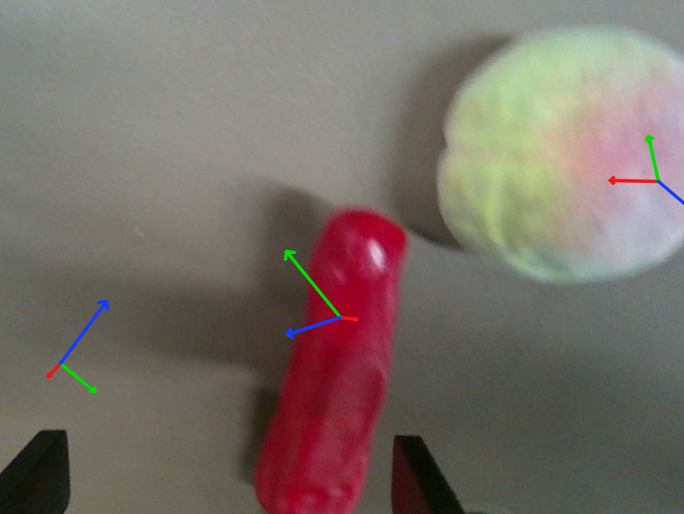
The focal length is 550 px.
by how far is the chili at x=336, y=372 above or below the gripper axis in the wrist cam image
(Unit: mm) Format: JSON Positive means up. {"up_mm": 24}
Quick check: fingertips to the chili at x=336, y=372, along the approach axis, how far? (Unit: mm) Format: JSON {"estimate_mm": 18}
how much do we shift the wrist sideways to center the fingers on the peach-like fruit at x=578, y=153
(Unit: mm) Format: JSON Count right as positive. {"right_mm": 95}
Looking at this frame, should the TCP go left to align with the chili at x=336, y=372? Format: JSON {"estimate": false}
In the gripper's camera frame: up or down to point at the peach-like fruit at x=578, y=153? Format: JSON {"estimate": "up"}
